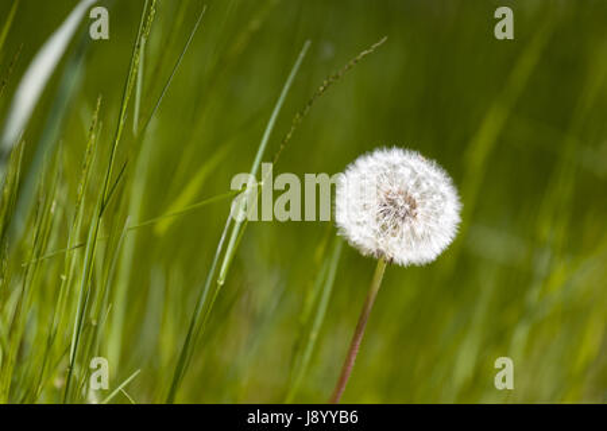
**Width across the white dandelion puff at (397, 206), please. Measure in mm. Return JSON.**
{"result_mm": 46}

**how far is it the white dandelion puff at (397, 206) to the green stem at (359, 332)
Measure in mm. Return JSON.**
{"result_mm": 51}

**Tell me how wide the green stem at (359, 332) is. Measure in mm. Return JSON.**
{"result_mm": 3}

